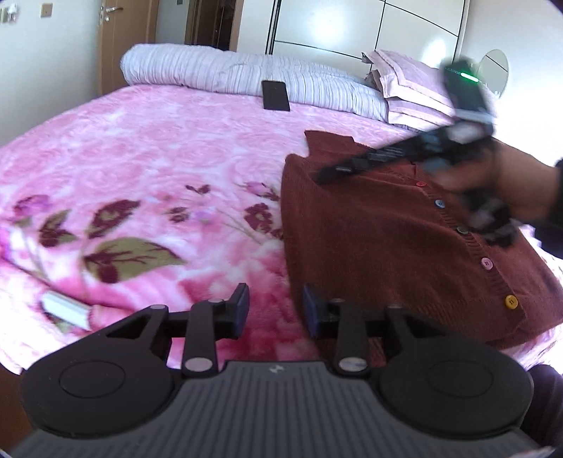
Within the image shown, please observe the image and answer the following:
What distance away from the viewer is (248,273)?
195 millimetres

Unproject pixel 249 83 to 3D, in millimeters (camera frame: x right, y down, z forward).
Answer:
(-100, -461, 751)

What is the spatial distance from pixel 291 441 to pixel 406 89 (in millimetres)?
970

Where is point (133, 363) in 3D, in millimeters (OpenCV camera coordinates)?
(-39, 36, 56)

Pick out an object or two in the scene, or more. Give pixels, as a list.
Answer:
- pink blanket (158,158)

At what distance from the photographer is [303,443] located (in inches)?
1.48

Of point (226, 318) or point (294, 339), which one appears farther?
point (294, 339)

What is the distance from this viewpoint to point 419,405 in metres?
0.043

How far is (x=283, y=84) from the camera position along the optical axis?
75.6cm

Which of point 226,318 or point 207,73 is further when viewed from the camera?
point 207,73

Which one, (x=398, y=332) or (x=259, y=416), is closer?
(x=259, y=416)

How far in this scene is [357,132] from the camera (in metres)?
0.661

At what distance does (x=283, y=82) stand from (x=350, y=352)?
2.808 ft

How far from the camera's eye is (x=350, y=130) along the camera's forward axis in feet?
2.179

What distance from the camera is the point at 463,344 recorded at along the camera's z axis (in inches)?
2.39

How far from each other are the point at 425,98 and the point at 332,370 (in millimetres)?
971

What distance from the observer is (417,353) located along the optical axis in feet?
0.202
